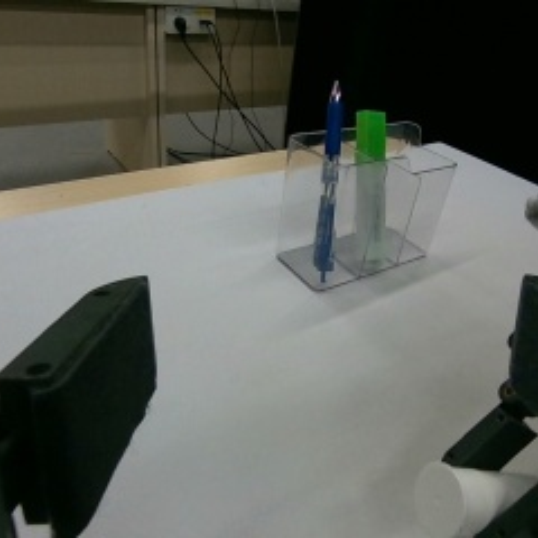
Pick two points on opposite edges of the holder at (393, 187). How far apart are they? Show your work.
Real size ≈ 13.3 cm
Opposite edges: (281, 215), (445, 197)
Apparent size = √((445 − 281)² + (215 − 197)²) = 165 px
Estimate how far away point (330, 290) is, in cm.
37.0
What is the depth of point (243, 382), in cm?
28.2
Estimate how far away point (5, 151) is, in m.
2.119
